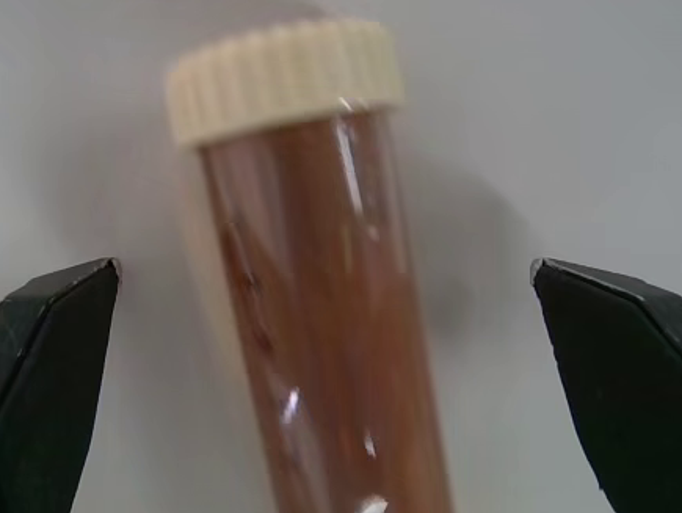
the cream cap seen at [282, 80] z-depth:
83 mm.
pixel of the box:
Not in the image.
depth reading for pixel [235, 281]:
89 mm.
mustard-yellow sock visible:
No.
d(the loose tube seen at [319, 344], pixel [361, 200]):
21 mm.
